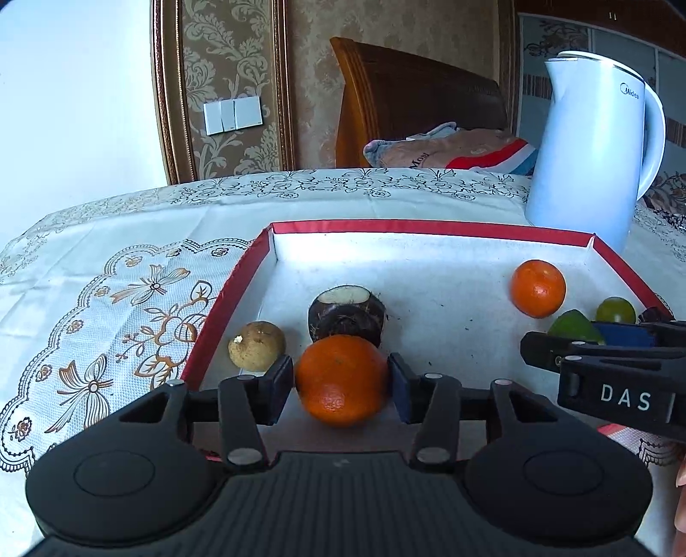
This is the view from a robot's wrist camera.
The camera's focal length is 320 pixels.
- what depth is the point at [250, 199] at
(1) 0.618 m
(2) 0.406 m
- (2) 0.406 m
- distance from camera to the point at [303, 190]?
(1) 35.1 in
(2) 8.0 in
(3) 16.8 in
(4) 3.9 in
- (3) 16.8 in
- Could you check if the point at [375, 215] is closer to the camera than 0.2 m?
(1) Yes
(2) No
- (2) No
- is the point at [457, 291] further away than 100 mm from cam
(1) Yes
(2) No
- (1) Yes
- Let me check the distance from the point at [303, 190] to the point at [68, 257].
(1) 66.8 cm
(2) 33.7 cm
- (2) 33.7 cm
